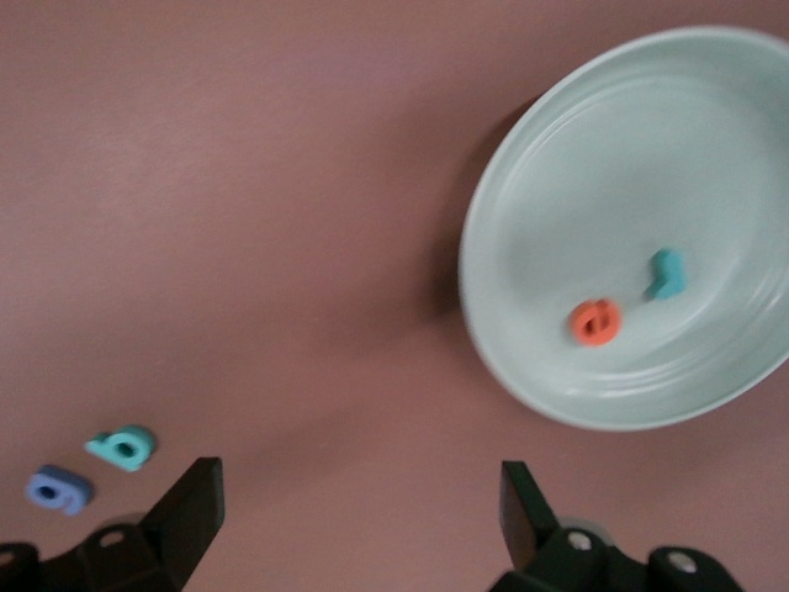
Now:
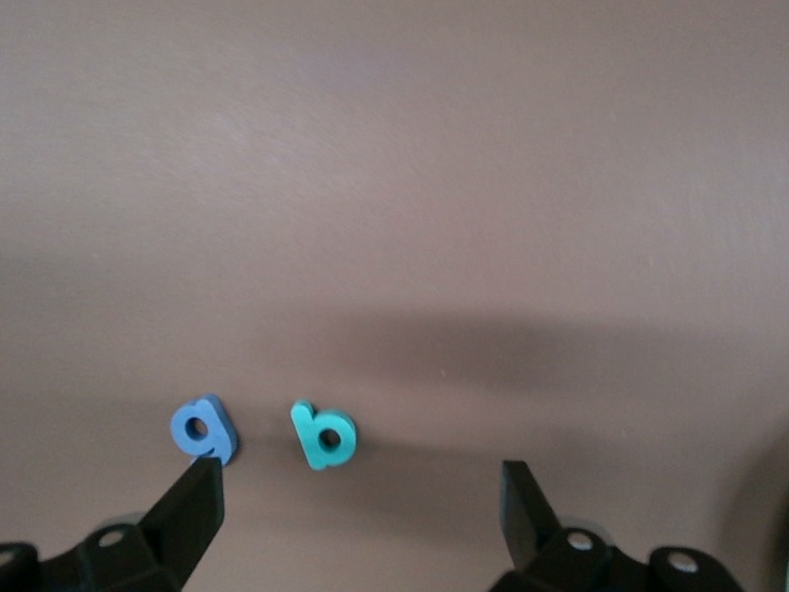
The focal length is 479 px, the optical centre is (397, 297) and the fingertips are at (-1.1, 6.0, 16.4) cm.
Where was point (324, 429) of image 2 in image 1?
[117, 445]
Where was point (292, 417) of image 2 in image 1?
[91, 451]
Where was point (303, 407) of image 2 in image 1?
[93, 441]
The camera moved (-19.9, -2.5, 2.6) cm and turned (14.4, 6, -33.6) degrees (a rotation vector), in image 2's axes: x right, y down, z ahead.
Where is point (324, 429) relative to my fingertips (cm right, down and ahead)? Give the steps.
Match in image 1: (117, 445)
Lens distortion: small
With the camera's turn undone = (117, 445) rotated by (-14.4, -6, 33.6) degrees = (-55, 367)
Parallax in x = -55 - 324 = -379 px
Pixels from centre = -55 - 397 = -452 px
Depth = (focal length * move right - pixels from centre * move ahead) / parallax = (479 * (-19.9) - (-452) * 2.6) / (-379) = (-9532.1 - (-1175.2)) / (-379) = -8356.9 / (-379) = 22.0 cm
Right of the camera = (x - centre x) * depth / focal length = (324 - 397) * 22.0 / 479 = -3.4 cm
Down from the camera = (y - centre y) * depth / focal length = (429 - 297) * 22.0 / 479 = 6.1 cm
From the fingertips = (right, down, depth) - fingertips = (-3.4, 6.1, 22.0) - (-1.1, 6.0, 16.4) = (-2.3, 0.1, 5.6) cm
Is that point where the fingertips would close? no
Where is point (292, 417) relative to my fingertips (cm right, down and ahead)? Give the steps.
Match in image 1: (91, 451)
Lens distortion: small
With the camera's turn undone = (91, 451) rotated by (-14.4, -6, 33.6) degrees = (-86, 356)
Parallax in x = -86 - 292 = -378 px
Pixels from centre = -86 - 397 = -483 px
Depth = (focal length * move right - pixels from centre * move ahead) / parallax = (479 * (-19.9) - (-483) * 2.6) / (-378) = (-9532.1 - (-1255.8)) / (-378) = -8276.3 / (-378) = 21.9 cm
Right of the camera = (x - centre x) * depth / focal length = (292 - 397) * 21.9 / 479 = -4.8 cm
Down from the camera = (y - centre y) * depth / focal length = (417 - 297) * 21.9 / 479 = 5.5 cm
From the fingertips = (right, down, depth) - fingertips = (-4.8, 5.5, 21.9) - (-1.1, 6.0, 16.4) = (-3.7, -0.5, 5.5) cm
Is that point where the fingertips would close? no
